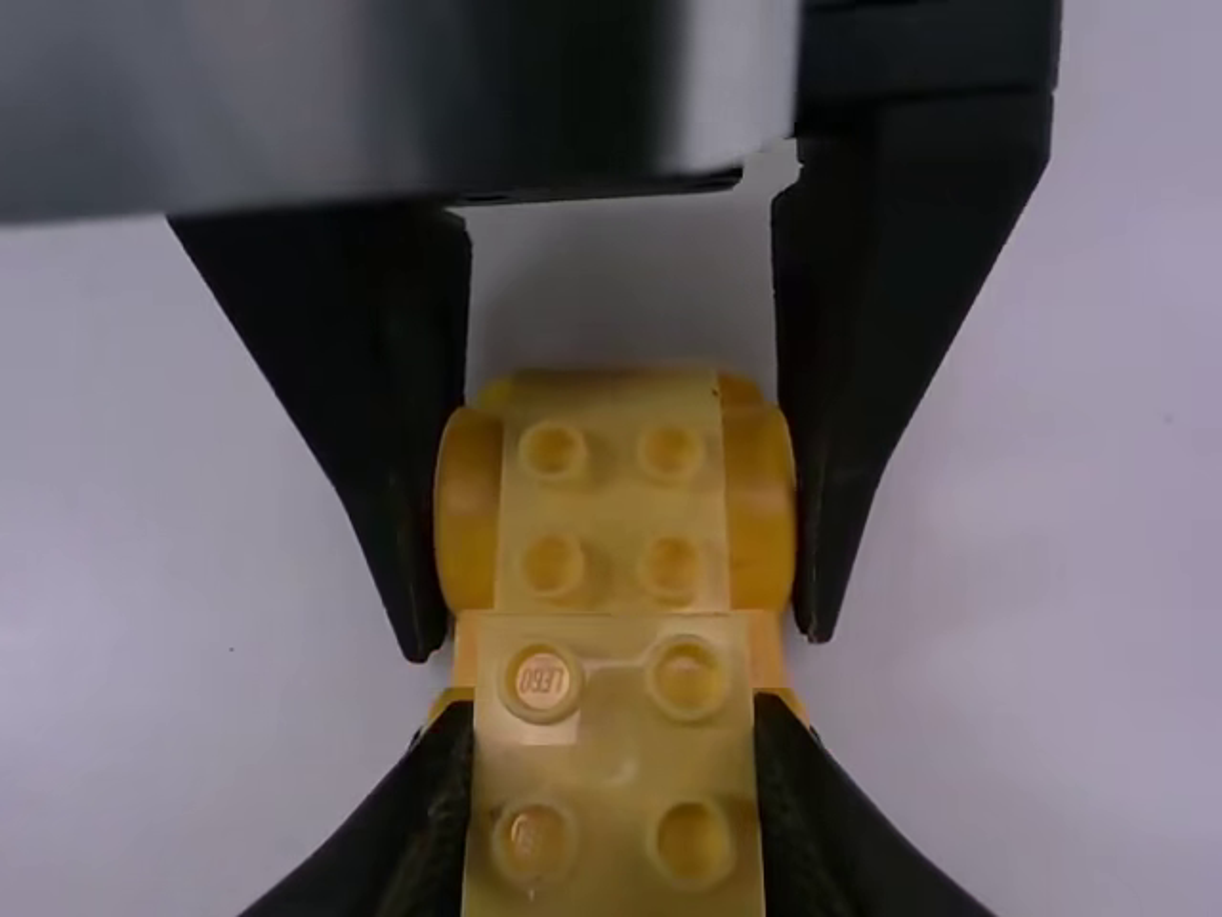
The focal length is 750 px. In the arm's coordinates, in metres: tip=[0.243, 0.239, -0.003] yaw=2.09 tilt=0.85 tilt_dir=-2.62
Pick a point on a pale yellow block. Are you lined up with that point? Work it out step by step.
Pale yellow block: pixel (611, 774)
Where the gripper would land if it went straight down: (618, 742)
Error right in the image ≈ 0.000 m
Error up in the image ≈ -0.004 m
Image right, in the arm's axes = (cos(yaw), sin(yaw)) = (cos(2.09), sin(2.09)) = (-0.496, 0.868)
Image up, in the arm's axes = (-sin(yaw), cos(yaw)) = (-0.868, -0.496)
Move = error right · image right + error up · image up = 0.000 · (-0.496, 0.868) + (-0.004) · (-0.868, -0.496) = (0.003, 0.002) m
New position = tip + move = (0.243, 0.239) + (0.003, 0.002) = (0.246, 0.241) m
Length of the move = √(0.003² + 0.002²) = 0.004 m
Lined up (within 0.02 m)? 0.004 < 0.02, so yes
